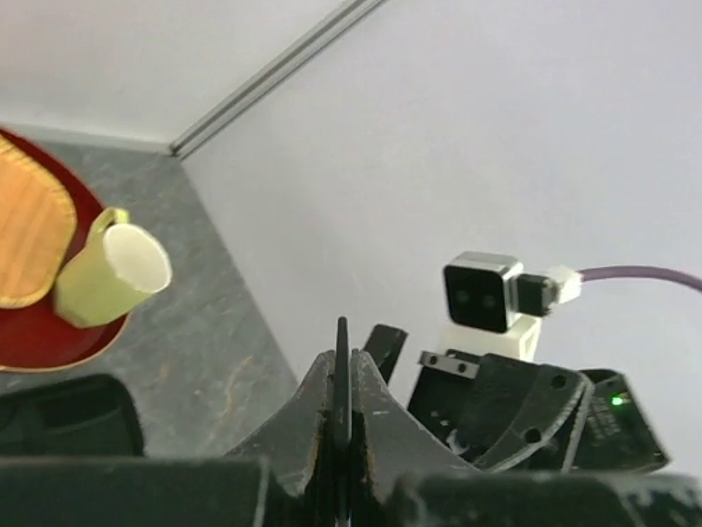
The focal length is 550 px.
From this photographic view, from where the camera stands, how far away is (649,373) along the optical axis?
0.767m

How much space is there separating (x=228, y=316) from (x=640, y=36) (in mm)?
700

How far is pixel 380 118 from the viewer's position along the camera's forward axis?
0.868 metres

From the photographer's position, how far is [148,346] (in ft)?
2.221

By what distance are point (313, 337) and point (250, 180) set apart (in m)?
0.294

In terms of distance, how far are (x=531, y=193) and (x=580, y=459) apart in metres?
0.543

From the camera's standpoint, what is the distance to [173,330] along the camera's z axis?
2.397 feet

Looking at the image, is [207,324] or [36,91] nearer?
[36,91]

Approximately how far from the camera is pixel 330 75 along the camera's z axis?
0.889m

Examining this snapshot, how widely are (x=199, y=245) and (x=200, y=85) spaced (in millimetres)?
247

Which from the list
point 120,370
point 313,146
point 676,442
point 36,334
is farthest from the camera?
point 313,146

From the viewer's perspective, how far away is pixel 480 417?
0.289 m

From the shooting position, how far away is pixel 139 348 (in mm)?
665

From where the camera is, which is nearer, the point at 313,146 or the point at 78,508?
the point at 78,508

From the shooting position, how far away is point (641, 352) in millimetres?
769

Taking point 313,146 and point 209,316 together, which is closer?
point 209,316

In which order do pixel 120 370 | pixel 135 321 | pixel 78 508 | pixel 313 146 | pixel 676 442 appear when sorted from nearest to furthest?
1. pixel 78 508
2. pixel 120 370
3. pixel 135 321
4. pixel 676 442
5. pixel 313 146

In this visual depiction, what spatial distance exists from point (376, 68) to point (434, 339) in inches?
17.19

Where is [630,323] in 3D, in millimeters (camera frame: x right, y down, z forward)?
(398, 85, 770)

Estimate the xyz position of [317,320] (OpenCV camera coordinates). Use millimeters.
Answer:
(-58, 99, 936)

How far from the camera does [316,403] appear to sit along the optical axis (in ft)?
0.329

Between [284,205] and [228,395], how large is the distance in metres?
0.343

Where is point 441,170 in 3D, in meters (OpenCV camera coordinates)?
(0.138, -0.142, 0.843)
